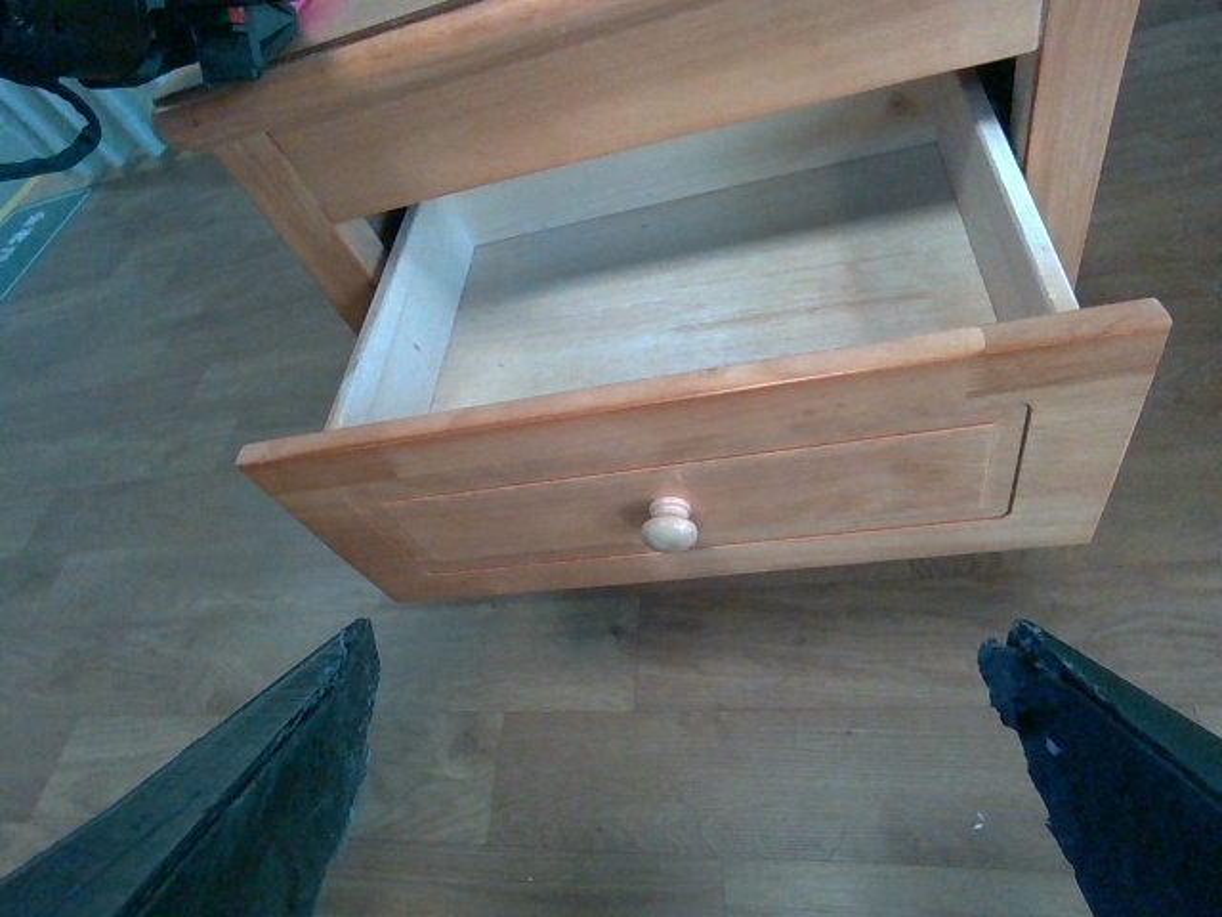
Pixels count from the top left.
**Order the round wooden knob and the drawer seen at 791,339 by distance to the camera: which is closest? Reply in plain English.**
The round wooden knob, it seems.

**What's the grasp width for the round wooden knob? Answer in cm. A rough figure will do. Reply in plain English.**
It measures about 2cm.

